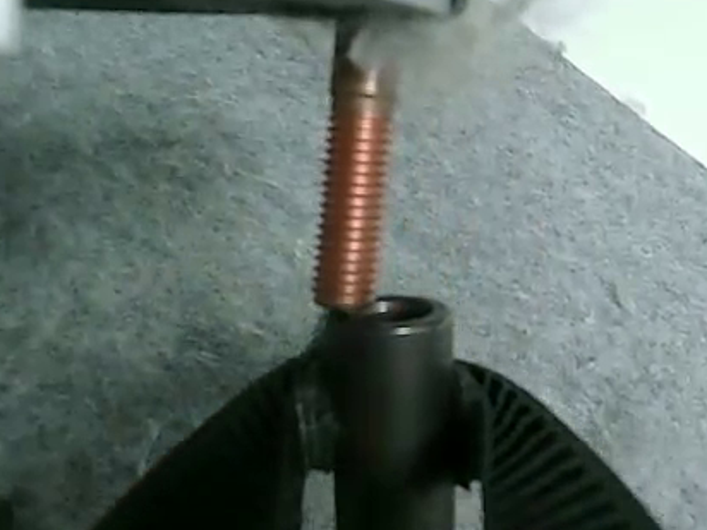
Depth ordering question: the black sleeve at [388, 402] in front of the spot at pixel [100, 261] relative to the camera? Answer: yes
